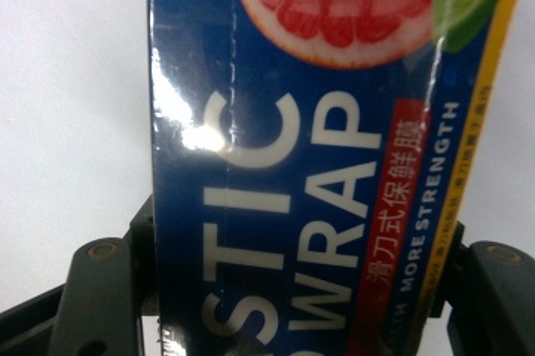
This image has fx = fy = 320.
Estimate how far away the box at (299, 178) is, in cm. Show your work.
Real span: about 5.7 cm
Edges: (153, 178), (465, 178)
Apparent span = 465 - 153 = 312 px
Depth = focal length * real span / apparent span = 320 * 5.7 / 312 = 5.8 cm
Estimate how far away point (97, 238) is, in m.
0.120
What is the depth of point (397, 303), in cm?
6.8
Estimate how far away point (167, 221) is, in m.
0.065
